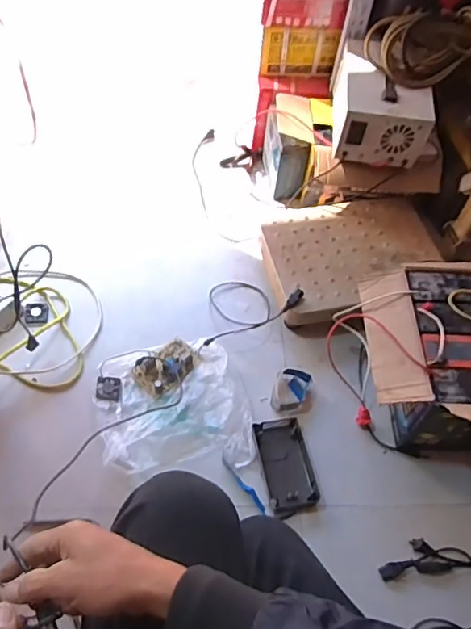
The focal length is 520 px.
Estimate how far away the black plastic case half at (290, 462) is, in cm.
105.9
